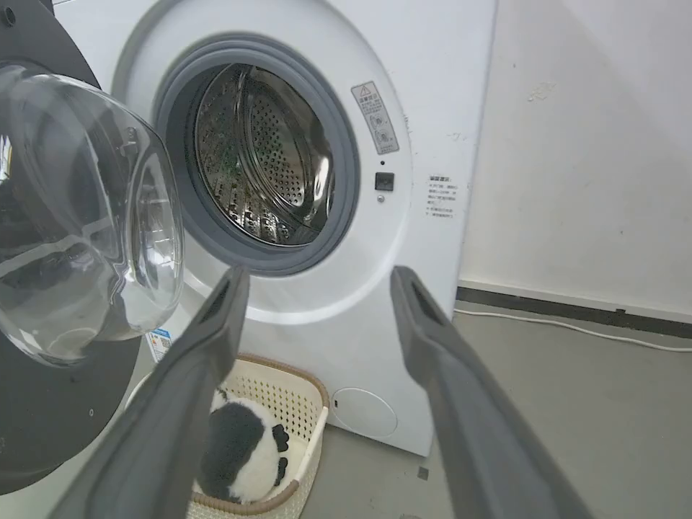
The camera sees the point at (394,243) at a depth of 46 centimetres.
The range from the camera to the point at (404,58) is 35 centimetres.
The 3D distance between the point at (615,125) and the point at (521,135) comes to 17 centimetres.
Looking through the camera, the point at (423,110) is about 36 centimetres away.
The distance from the camera to the point at (298,318) is 56 centimetres.
